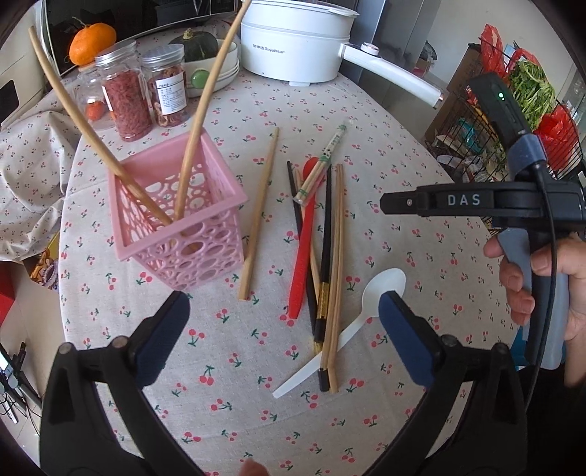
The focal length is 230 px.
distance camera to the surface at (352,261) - 22 centimetres
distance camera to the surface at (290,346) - 17 centimetres
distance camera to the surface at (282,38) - 28 centimetres
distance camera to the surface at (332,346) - 17 centimetres
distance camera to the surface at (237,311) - 18 centimetres
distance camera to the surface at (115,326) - 15 centimetres
